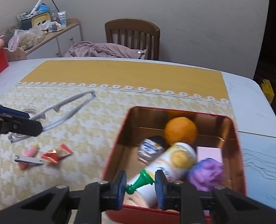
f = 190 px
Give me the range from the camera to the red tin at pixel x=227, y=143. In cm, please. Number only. 30.8
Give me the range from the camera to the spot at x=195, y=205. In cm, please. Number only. 6.9
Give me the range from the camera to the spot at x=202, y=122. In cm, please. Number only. 32.4
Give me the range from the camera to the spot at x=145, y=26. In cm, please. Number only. 107.5
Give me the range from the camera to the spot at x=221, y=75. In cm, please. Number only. 55.1
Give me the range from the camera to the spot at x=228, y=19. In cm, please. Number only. 102.9
